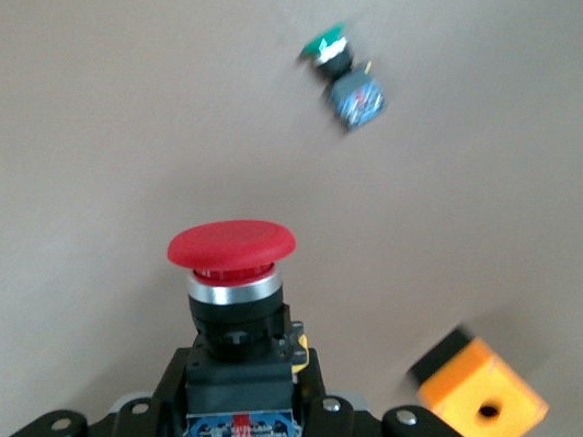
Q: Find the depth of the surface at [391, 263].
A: ~40.9 centimetres.
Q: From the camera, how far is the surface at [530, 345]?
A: ~43.9 centimetres.
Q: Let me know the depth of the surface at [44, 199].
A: ~37.2 centimetres.
